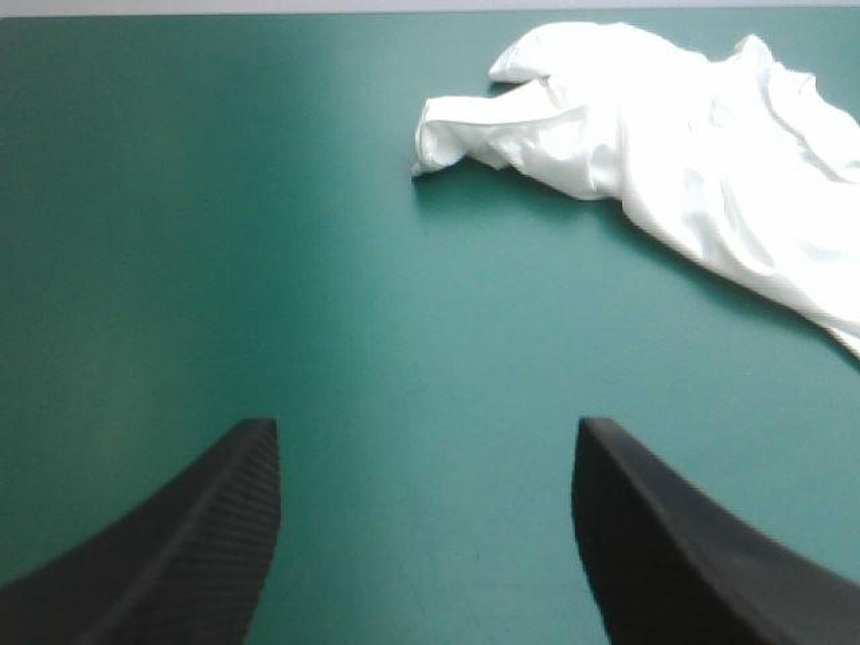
Prompt: With 60 cm more along my pointing direction, would I still be short of the T-shirt @ x=672, y=149?
Response: Nope.

Prompt: On which side, left or right, of the fingers is the T-shirt @ x=672, y=149?
Response: Right.

